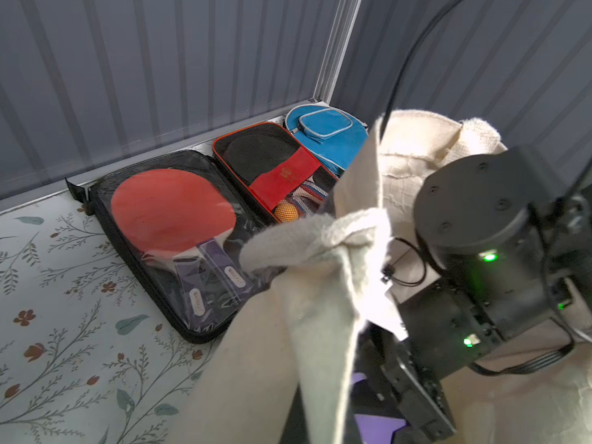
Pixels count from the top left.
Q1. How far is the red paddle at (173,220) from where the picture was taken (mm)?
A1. It's roughly 396 mm from the lens.

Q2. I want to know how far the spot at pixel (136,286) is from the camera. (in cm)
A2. 36.2 cm.

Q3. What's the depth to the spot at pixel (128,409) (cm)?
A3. It's about 28.9 cm away.

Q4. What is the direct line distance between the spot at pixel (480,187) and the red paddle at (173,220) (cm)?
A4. Somewhere around 36.9 cm.

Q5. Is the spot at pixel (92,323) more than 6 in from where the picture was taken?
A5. yes

